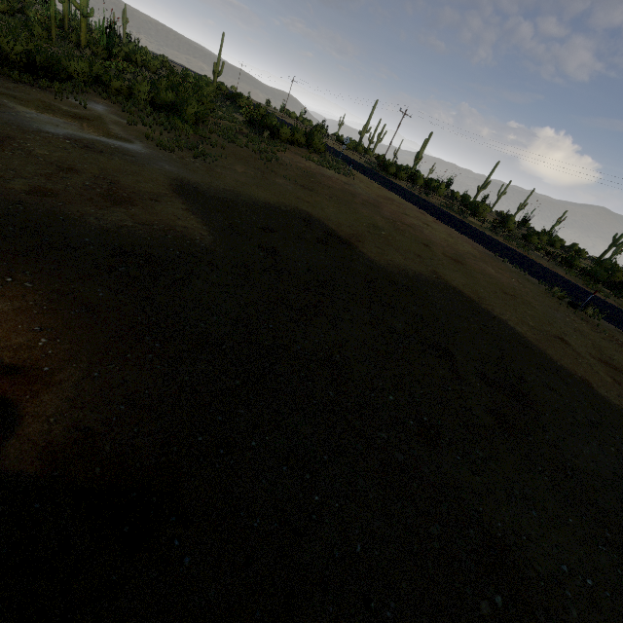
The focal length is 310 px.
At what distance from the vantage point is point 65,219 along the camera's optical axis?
233 inches

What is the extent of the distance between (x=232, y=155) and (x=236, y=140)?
3676mm

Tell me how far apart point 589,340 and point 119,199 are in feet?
54.8

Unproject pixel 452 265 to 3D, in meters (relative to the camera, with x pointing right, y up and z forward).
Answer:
(6.45, 2.12, 14.28)

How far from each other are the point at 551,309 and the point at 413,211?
40.3 ft

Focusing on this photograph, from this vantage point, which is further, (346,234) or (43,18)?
(43,18)

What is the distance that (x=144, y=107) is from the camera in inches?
755

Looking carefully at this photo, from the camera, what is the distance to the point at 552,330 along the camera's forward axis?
457 inches

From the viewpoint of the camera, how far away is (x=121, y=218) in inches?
262

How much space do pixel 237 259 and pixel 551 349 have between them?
10003 millimetres

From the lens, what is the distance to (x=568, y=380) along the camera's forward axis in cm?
834

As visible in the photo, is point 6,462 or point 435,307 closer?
point 6,462

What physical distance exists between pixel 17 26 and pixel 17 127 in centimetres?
880

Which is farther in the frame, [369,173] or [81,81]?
[369,173]

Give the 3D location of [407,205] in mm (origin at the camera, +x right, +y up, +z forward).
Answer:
(7647, 8424, 24844)

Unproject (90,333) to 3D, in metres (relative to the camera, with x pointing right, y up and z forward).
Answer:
(-2.75, -0.27, 3.87)

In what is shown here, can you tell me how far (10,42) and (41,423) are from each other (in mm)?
18307

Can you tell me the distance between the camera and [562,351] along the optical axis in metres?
10.1

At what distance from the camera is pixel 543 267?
966 inches

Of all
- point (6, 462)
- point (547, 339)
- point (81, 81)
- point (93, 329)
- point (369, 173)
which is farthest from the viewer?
point (369, 173)

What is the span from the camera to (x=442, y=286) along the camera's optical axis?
36.4 ft

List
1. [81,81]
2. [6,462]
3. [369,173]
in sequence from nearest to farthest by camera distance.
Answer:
1. [6,462]
2. [81,81]
3. [369,173]

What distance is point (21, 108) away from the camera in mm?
10664
